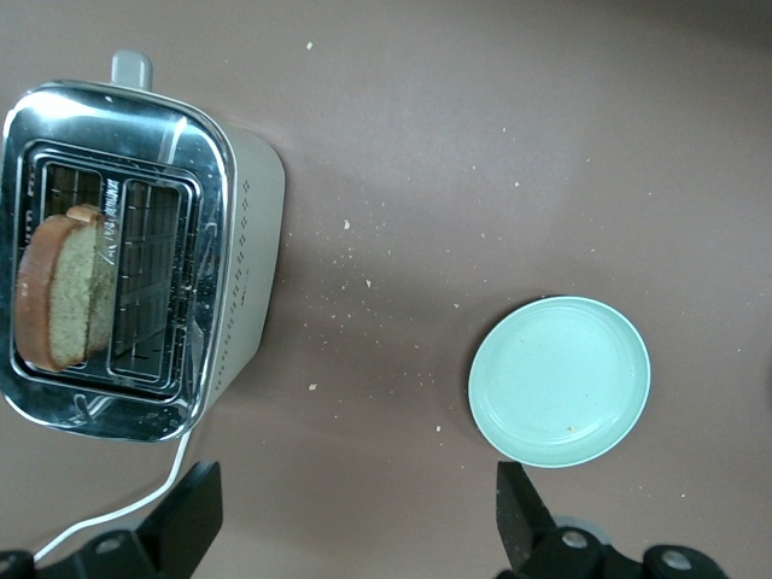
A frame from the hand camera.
- Stitching this image onto the right end of a panorama, would the toaster sit nearer the stitch line than the far edge? Return JSON.
- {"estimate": "yes"}
- Suppose you stand behind the camera facing the same way. Which shoulder, left or right, is the toaster farther from? Return JSON.
- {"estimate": "right"}
